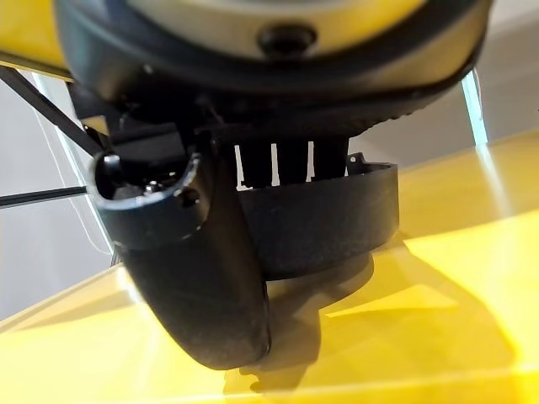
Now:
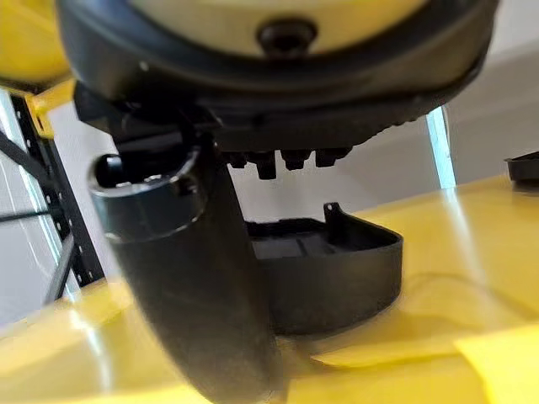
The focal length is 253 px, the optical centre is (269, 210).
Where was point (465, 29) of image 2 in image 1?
on the gripper
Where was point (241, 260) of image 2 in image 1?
on the gripper
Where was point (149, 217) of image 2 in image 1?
on the gripper
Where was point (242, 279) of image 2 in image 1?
on the gripper
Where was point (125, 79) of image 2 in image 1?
on the gripper
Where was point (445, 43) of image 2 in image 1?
on the gripper
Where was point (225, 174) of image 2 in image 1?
on the gripper
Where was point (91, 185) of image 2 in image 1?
on the gripper
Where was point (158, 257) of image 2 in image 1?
on the gripper
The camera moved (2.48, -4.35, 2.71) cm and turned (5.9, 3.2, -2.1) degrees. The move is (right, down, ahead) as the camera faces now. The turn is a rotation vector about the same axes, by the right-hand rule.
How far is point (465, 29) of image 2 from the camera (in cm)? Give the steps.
Match in image 1: it moves with the camera, so can't triangulate
Depth by eye ≈ 4.5 cm
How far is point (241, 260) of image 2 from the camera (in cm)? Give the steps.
Match in image 1: it moves with the camera, so can't triangulate
Depth by eye ≈ 6.5 cm
